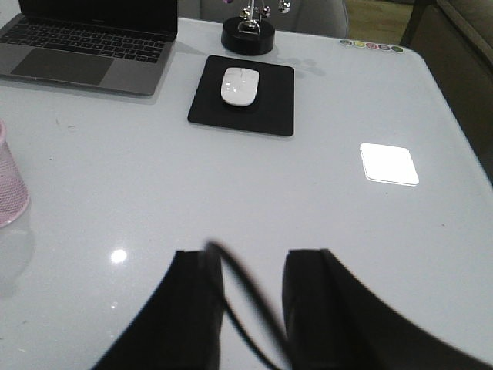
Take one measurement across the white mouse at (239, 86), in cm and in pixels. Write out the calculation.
Real size ≈ 5.6 cm
Edges: (222, 84), (256, 89)
Size in the image = sqrt((256 - 222)^2 + (89 - 84)^2) = 34 px
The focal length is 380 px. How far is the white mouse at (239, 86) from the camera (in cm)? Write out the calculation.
Depth = focal length * real size / size in the image = 380 * 5.6 / 34 = 62.6 cm
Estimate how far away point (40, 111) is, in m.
0.55
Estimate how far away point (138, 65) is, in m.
0.65
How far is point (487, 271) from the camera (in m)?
0.44
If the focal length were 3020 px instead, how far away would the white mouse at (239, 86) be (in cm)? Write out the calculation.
Depth = focal length * real size / size in the image = 3020 * 5.6 / 34 = 497.4 cm
